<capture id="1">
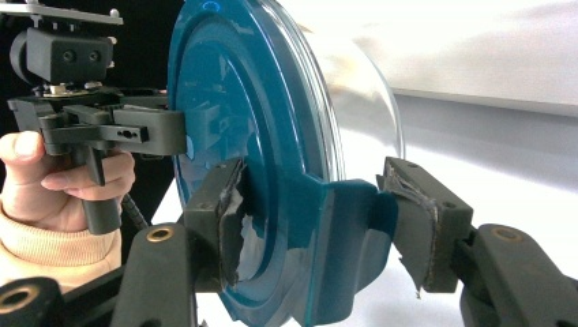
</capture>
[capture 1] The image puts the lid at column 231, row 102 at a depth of 108 mm.
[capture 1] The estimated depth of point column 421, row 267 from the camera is 73 mm.
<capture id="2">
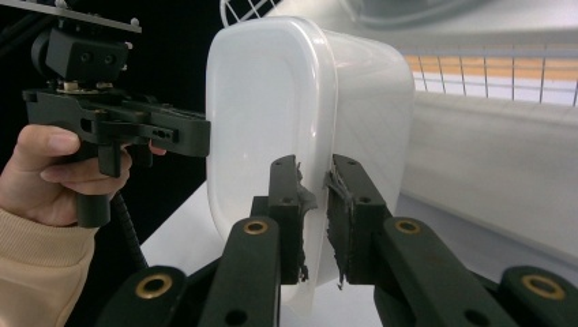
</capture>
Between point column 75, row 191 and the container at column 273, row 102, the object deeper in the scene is point column 75, row 191.
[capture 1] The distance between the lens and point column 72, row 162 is 218 mm.
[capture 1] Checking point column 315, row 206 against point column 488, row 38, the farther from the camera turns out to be point column 488, row 38.
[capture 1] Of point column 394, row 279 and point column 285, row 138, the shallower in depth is point column 285, row 138.
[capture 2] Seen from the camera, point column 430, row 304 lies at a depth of 48 mm.
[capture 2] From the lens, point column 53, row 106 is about 187 mm away.
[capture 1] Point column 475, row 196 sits 192 mm from the camera.
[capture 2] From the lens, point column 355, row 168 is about 96 mm away.
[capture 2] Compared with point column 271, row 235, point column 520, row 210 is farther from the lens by 192 mm.
